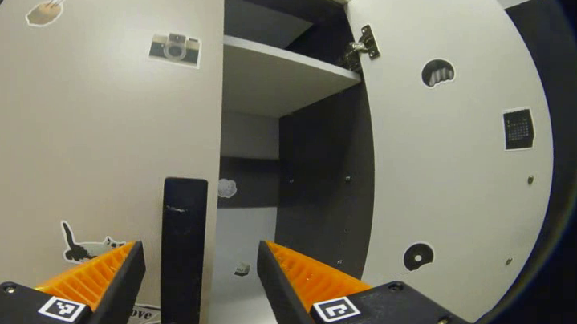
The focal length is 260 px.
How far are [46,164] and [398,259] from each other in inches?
15.42

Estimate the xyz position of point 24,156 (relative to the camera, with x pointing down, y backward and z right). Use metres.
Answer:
(0.004, -0.113, -0.187)

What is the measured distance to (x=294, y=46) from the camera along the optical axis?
0.534 meters

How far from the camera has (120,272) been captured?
0.100 m

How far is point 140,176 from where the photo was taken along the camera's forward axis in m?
0.168

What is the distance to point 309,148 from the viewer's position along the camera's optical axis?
1.672 feet

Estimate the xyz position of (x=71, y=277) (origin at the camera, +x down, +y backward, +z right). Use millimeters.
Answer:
(69, -77, -92)

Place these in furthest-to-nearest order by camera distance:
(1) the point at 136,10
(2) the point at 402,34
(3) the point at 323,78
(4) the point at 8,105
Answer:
1. (3) the point at 323,78
2. (2) the point at 402,34
3. (1) the point at 136,10
4. (4) the point at 8,105

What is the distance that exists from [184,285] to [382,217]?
0.876 ft

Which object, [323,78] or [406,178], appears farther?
[323,78]

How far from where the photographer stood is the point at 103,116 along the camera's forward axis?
15.3cm

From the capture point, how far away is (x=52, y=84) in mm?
126

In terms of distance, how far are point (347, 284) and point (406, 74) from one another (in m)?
0.297

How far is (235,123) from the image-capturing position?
0.558m

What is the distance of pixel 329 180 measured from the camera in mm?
451

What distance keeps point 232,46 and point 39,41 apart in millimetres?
213

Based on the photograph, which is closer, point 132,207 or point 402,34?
point 132,207
